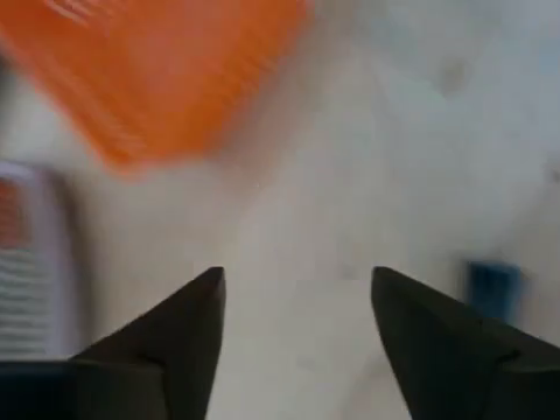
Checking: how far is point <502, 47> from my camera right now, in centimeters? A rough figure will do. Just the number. 14
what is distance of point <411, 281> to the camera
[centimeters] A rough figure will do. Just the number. 9
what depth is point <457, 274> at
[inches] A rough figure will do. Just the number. 6
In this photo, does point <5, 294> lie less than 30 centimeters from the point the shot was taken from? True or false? True
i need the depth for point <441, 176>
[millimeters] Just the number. 153
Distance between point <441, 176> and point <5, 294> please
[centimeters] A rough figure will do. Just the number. 22
